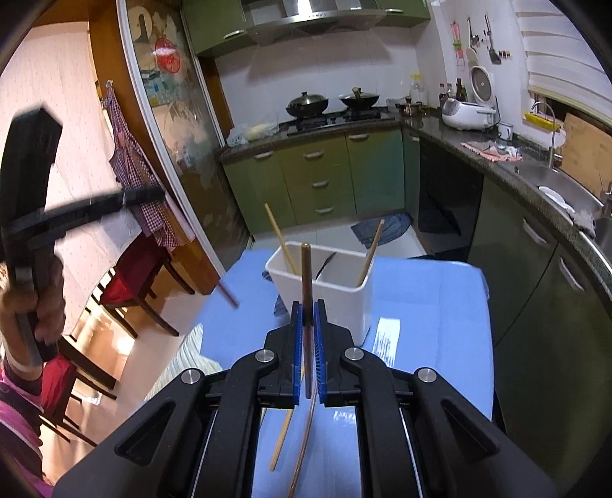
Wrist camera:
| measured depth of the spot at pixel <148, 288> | 4.1 feet. |
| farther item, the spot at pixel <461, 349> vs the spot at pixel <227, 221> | The spot at pixel <227, 221>. |
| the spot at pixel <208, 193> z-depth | 4.5 feet. |
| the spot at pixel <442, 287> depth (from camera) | 1.4 feet. |
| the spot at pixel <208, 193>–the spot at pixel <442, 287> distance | 4.5 feet. |
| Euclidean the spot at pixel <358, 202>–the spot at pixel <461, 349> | 5.1 feet. |
